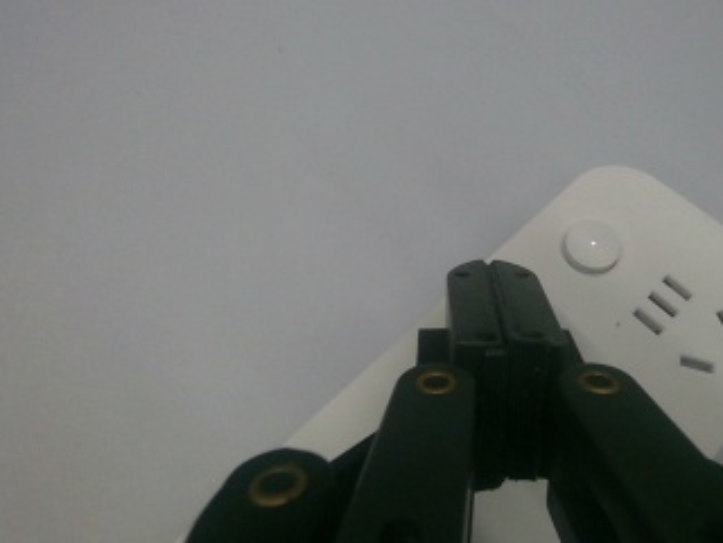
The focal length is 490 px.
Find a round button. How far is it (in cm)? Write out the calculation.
Pixel: (593, 247)
Edges: (563, 246), (620, 246)
Span in the image = 620 - 563 = 57 px
True span ≈ 1.4 cm
Distance from the camera = focal length × true span / span in the image = 490 × 1.4 / 57 = 12.0 cm
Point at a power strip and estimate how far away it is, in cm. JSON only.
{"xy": [681, 315], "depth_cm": 11.8}
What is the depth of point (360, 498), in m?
0.05
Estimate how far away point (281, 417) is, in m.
0.14
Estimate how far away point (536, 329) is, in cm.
7.7
